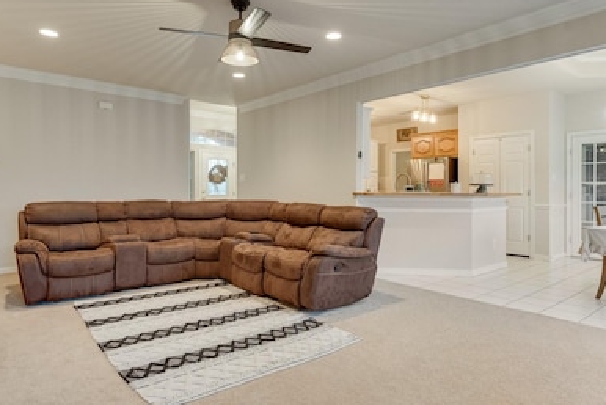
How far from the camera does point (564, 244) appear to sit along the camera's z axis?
6.74 m

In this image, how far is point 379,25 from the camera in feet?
12.7

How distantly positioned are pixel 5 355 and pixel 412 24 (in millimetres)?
4248

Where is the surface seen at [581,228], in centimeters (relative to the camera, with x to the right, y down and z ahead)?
(452, 41, 667)

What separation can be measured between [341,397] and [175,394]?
88 centimetres

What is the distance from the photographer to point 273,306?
11.9ft

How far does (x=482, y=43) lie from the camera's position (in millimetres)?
4050

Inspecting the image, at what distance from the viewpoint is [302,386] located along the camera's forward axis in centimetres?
227

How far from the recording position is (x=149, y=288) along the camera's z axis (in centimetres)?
424

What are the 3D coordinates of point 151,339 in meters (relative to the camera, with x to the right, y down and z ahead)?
(-1.08, 0.97, 2.84)

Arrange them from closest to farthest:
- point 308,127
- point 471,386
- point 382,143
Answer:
point 471,386 → point 308,127 → point 382,143

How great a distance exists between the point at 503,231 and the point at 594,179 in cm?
223

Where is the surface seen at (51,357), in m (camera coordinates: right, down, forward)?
(-1.64, 1.00, 2.58)

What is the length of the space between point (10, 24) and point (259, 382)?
399cm

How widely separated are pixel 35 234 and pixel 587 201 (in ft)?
25.7

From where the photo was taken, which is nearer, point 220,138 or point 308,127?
point 308,127

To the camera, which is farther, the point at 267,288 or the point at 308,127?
the point at 308,127

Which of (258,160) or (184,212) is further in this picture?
(258,160)

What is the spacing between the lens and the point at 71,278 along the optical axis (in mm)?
3760

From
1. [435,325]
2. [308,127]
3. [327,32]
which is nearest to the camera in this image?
[435,325]

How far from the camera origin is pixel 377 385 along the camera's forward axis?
231 centimetres

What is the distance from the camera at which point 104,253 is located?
13.2 feet

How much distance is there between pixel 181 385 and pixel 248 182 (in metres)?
5.25
